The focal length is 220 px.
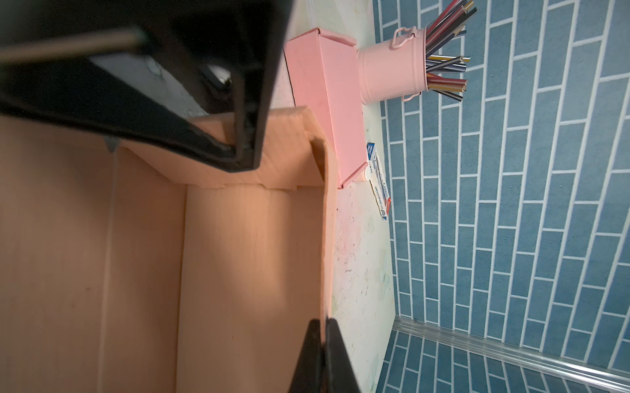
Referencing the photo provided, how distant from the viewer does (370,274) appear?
0.51 m

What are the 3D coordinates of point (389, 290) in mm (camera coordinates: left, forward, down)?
(-211, 682, 242)

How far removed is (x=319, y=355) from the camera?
0.07 meters

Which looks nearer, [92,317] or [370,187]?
[92,317]

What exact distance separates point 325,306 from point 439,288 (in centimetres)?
74.6

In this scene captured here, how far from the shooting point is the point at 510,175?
513 millimetres

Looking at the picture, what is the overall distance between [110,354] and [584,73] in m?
0.73

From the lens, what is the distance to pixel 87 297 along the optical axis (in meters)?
0.10

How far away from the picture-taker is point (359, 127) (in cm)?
31.4

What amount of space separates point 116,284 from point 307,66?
226mm

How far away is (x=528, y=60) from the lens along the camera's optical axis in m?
0.44

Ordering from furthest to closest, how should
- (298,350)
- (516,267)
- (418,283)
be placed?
(418,283) > (516,267) > (298,350)

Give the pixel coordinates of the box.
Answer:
[238, 272]

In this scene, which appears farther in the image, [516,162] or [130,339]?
[516,162]

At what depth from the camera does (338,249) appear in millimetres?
363

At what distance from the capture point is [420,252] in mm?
685

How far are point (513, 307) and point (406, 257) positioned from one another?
29.7cm

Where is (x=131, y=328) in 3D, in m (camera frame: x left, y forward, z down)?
(0.103, 0.121, 0.062)
